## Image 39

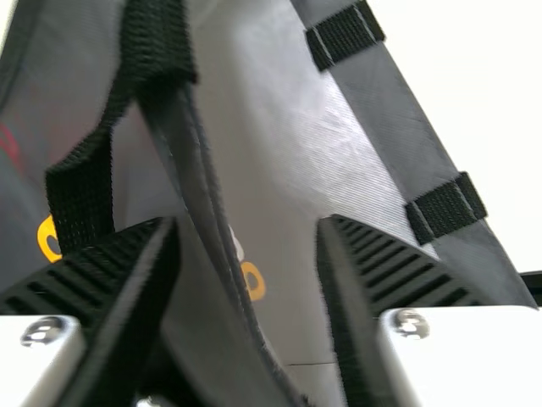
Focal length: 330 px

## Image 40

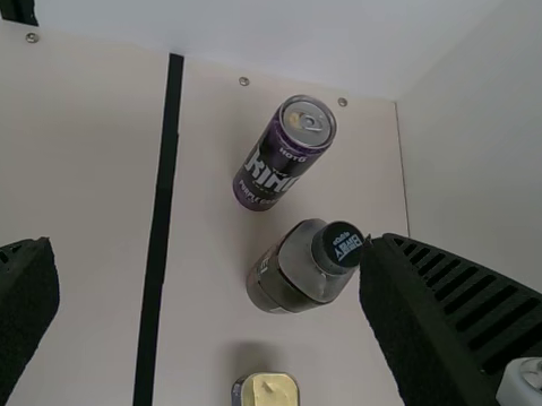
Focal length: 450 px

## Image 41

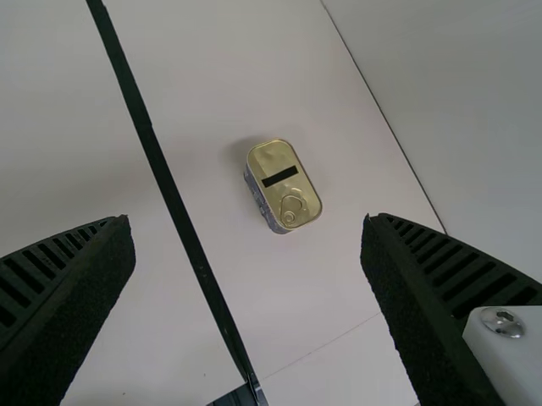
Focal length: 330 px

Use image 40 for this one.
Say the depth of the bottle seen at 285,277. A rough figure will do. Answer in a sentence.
That's 38 cm.
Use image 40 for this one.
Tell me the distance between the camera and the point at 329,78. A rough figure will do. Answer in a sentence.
It's roughly 61 cm from the lens.
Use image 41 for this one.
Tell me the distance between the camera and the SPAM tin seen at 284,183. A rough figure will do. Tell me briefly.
36 cm from the camera.
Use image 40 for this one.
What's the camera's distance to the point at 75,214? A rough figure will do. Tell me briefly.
45 cm.
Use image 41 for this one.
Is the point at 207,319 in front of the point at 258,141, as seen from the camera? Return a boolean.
True
